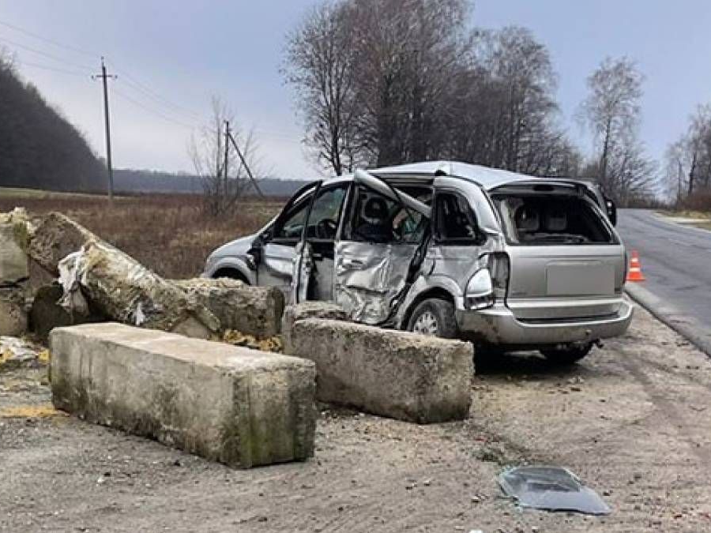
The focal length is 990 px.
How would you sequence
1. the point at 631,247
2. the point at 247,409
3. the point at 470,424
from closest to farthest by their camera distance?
the point at 247,409 < the point at 470,424 < the point at 631,247

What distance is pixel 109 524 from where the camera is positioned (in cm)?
481

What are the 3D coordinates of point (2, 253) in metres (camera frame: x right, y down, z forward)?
(-3.63, -0.14, 10.03)

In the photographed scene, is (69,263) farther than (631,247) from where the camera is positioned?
No

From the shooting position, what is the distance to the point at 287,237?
414 inches

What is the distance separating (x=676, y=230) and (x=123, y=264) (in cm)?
4407

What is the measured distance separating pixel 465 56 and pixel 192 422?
44165mm

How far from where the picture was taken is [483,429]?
7.11 meters

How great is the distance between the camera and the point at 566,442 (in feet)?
22.3

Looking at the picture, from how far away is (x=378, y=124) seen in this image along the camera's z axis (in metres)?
34.5

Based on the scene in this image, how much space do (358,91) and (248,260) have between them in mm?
25686

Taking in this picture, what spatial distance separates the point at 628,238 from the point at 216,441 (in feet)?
115

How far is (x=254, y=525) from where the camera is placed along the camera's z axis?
16.0ft

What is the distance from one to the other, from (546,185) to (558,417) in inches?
90.5

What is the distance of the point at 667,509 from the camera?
5.34 meters

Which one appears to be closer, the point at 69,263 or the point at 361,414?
the point at 361,414

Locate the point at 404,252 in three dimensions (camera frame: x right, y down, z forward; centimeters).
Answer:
(45, -13, 917)

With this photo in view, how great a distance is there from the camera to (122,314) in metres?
9.38

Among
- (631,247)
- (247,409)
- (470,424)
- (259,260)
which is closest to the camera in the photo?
(247,409)

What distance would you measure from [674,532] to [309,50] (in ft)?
115

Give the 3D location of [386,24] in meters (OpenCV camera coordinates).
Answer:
(1.10, -8.58, 35.06)

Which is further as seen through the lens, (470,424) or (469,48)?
(469,48)

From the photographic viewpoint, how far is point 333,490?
548cm
